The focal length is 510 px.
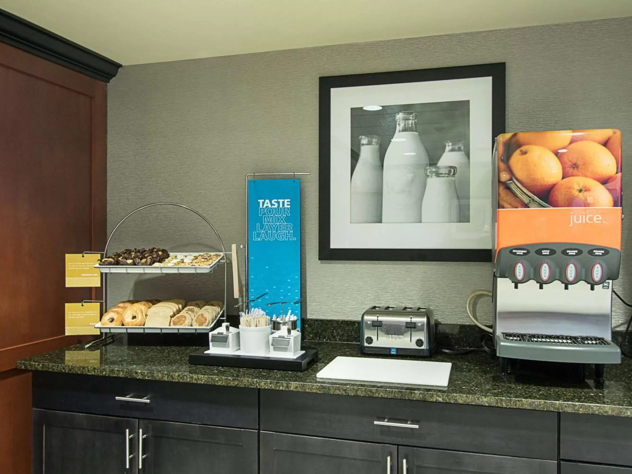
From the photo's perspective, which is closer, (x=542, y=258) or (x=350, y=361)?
(x=542, y=258)

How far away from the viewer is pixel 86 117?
2614mm

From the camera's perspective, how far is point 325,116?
2.42 metres

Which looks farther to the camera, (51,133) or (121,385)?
(51,133)

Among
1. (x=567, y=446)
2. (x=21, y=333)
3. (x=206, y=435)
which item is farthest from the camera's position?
(x=21, y=333)

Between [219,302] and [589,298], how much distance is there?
62.5 inches

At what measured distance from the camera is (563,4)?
1972mm

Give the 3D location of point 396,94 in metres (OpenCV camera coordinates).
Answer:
(0.37, -0.65, 2.34)

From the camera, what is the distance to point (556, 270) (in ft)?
5.41

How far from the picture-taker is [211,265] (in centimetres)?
221

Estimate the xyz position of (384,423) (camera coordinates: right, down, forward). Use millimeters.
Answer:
(226, 614, 1674)

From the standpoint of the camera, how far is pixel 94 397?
6.63 feet

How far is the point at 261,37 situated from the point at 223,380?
1515mm

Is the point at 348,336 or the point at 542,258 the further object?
the point at 348,336

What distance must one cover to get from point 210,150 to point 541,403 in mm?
1875

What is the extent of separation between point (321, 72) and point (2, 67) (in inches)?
53.4

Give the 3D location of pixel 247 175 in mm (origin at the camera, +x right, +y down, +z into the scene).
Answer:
(-337, -304, 2535)

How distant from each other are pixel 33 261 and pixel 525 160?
206 centimetres

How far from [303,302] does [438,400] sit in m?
0.99

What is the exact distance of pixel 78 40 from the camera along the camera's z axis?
2.40m

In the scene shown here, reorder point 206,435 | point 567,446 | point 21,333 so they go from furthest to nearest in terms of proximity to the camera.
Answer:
point 21,333 > point 206,435 > point 567,446

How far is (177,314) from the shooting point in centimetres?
231

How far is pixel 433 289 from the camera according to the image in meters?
2.29
